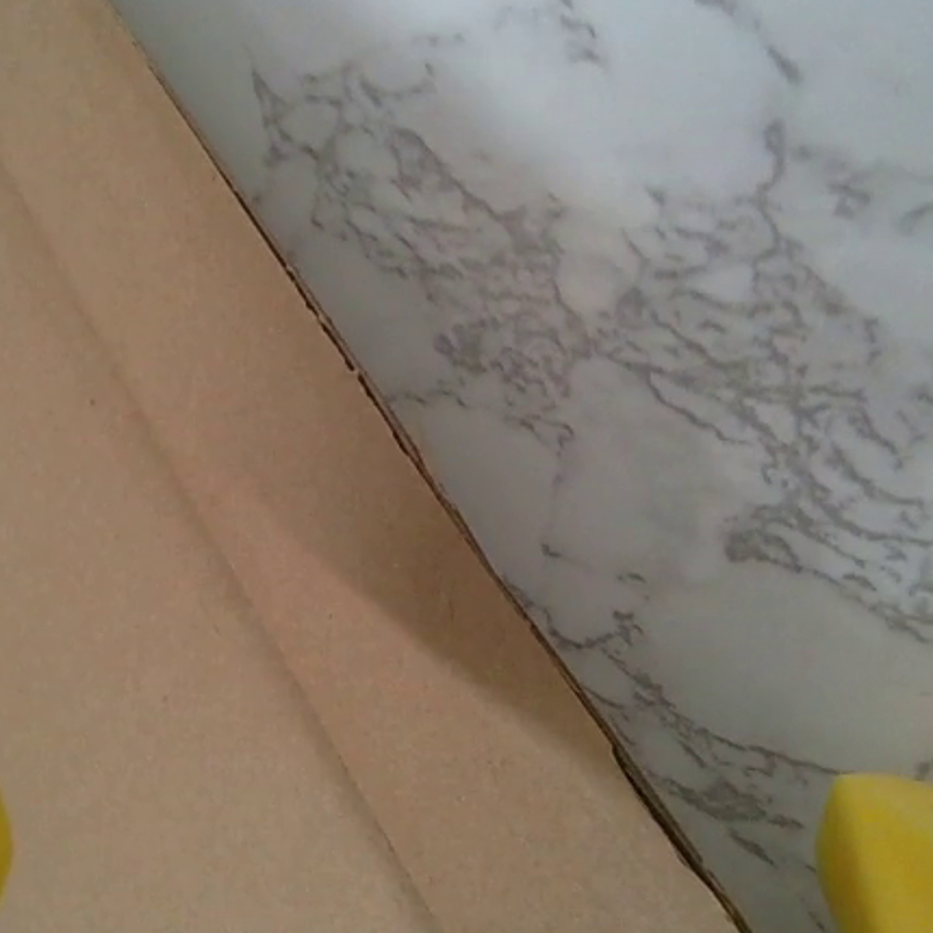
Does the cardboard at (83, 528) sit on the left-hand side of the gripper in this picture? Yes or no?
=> Yes.
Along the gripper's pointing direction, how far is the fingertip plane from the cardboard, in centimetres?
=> 9.3
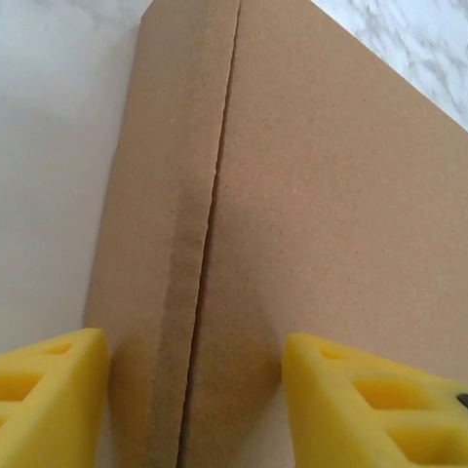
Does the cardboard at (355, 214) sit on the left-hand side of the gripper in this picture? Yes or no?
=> No.
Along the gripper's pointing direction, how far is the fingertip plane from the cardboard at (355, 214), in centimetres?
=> 4.2
